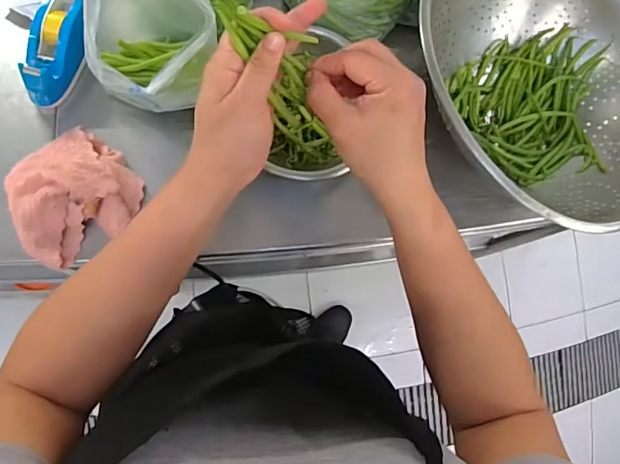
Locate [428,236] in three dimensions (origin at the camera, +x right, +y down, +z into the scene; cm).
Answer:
(7.9, 0.4, 33.5)

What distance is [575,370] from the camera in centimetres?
154.6

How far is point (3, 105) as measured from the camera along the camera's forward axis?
45.8cm

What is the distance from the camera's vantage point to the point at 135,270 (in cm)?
31.3

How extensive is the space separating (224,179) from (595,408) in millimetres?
1674

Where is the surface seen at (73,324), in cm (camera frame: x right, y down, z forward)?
(-15.1, 6.4, 30.6)

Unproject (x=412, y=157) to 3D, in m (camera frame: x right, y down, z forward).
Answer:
(0.067, -0.048, 0.330)

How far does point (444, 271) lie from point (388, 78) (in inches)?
5.24

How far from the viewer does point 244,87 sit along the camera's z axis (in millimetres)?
302

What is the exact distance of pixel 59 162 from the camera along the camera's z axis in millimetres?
431

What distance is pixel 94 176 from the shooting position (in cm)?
43.2

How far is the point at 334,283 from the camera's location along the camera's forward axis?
147.1 cm

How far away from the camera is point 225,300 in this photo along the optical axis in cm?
53.4

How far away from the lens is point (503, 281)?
1.517 m
